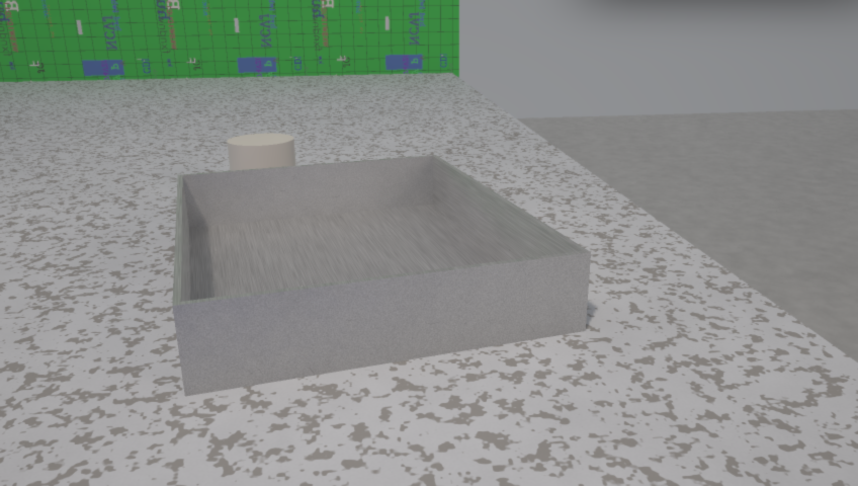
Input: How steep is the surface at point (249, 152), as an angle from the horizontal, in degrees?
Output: 90
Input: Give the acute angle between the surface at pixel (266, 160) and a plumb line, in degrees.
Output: 0
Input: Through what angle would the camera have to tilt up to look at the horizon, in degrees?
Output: 19
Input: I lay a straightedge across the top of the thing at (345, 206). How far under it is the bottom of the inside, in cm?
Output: 3.0
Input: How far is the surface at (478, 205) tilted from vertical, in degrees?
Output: 0
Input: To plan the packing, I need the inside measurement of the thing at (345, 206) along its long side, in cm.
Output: 17.6
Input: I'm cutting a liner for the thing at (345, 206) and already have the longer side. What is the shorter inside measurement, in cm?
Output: 14.2
